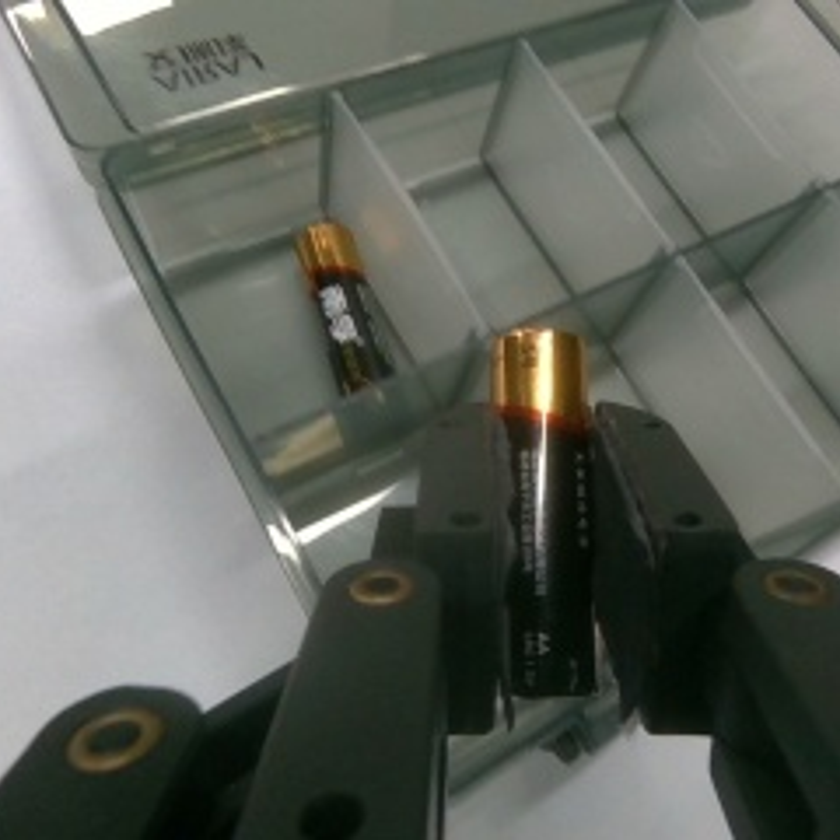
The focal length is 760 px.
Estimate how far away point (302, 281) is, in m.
0.184
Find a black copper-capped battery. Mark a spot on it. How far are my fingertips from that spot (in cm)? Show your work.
Where the fingertips would meet: at (534, 470), depth ≈ 11.4 cm
Black copper-capped battery: at (537, 376), depth ≈ 9.7 cm
Forward = object depth - fingertip depth = 9.7 - 11.4 = -1.7 cm
Right of the fingertips ≈ -0.1 cm
Down from the fingertips ≈ -1.3 cm
Distance = √(forward² + right² + down²) = √((-1.7)² + (-0.1)² + (-1.3)²) = 2.1 cm
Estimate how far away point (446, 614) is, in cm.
7.4
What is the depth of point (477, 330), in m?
0.144
